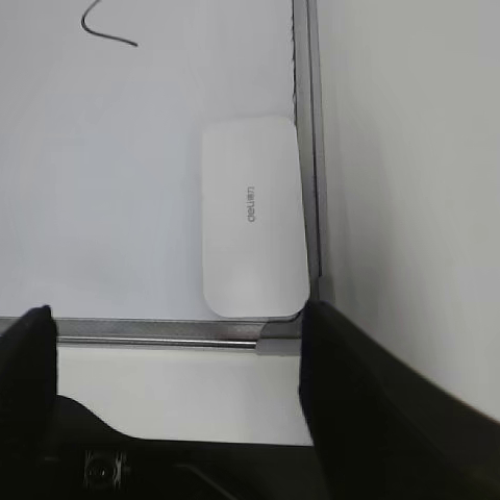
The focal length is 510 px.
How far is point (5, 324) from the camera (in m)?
0.348
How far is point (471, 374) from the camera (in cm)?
29.3
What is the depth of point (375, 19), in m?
0.384
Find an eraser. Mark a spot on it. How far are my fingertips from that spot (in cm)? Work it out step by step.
Where the fingertips would meet: pixel (175, 338), depth ≈ 12.1 cm
Eraser: pixel (251, 232), depth ≈ 31.7 cm
Forward = object depth − fingertip depth = 31.7 − 12.1 = 19.6 cm
Right of the fingertips ≈ 4.5 cm
Down from the fingertips ≈ -2.4 cm
Straight-line distance = √(forward² + right² + down²) = √(19.6² + 4.5² + (-2.4)²) = 20.3 cm
